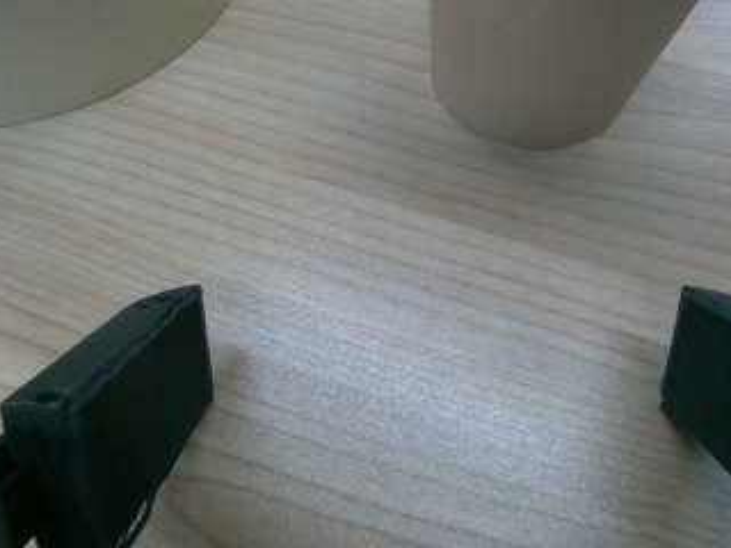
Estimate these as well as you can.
Q: Say the depth of the spot at pixel column 71, row 119.
A: I'd say 13.7 centimeters.
Q: If I'm looking through this camera, how far away is the spot at pixel column 142, row 131?
A: I'd say 13.4 centimeters.
Q: What is the direct line distance between the spot at pixel column 410, row 138 and the spot at pixel column 693, row 172?
A: approx 7.2 centimeters
Q: How far from the camera would you say the spot at pixel column 318, row 238 is?
A: About 11.6 centimeters.
Q: How far from the camera would you say the spot at pixel column 410, row 138 is?
A: Looks like 12.8 centimeters.
